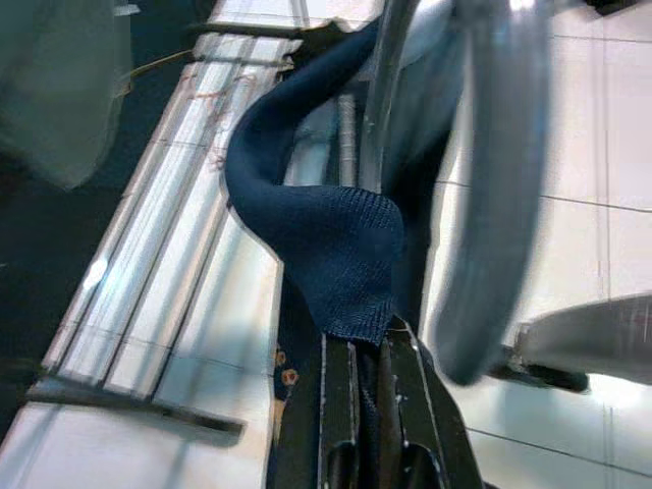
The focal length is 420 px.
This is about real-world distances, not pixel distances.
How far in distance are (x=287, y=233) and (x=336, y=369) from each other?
0.038 metres

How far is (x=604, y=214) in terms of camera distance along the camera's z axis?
0.980 meters

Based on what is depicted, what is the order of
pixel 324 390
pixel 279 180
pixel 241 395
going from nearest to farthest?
pixel 324 390 < pixel 279 180 < pixel 241 395

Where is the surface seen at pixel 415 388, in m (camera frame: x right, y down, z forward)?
(0.015, 0.026, 0.075)

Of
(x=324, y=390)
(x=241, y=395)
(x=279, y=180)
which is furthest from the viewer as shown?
(x=241, y=395)

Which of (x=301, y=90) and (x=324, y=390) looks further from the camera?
(x=301, y=90)

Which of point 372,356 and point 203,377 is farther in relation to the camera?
point 203,377

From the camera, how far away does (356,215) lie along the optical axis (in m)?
0.090

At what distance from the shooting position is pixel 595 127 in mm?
1081

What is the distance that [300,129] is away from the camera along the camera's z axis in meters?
0.148

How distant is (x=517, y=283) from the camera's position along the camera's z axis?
0.084 m

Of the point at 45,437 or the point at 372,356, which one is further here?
the point at 45,437

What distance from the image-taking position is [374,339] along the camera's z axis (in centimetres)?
8.4

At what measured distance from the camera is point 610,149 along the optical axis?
3.451ft

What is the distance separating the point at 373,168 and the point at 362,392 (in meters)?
0.060

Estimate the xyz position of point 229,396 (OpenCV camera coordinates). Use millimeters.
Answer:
(-215, 326, 882)

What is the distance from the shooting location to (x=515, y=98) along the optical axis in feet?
0.277

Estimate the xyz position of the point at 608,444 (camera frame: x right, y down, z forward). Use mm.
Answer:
(520, 374, 768)

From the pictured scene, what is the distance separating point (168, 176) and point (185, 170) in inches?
1.91

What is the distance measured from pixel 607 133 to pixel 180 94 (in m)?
1.190

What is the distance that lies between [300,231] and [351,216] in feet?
0.052

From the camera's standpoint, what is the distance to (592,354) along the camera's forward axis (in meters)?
0.451

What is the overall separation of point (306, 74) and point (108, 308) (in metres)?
1.010
